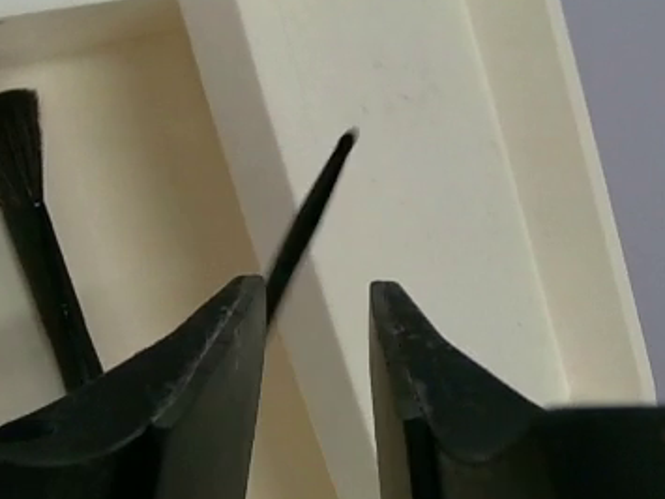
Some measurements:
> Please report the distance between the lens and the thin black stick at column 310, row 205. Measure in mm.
Approximately 205 millimetres
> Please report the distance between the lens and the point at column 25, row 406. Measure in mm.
Approximately 212 millimetres
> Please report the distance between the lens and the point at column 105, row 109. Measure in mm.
Approximately 254 millimetres
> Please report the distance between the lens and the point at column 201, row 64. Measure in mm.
Approximately 201 millimetres
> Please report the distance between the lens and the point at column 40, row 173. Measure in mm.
Approximately 218 millimetres
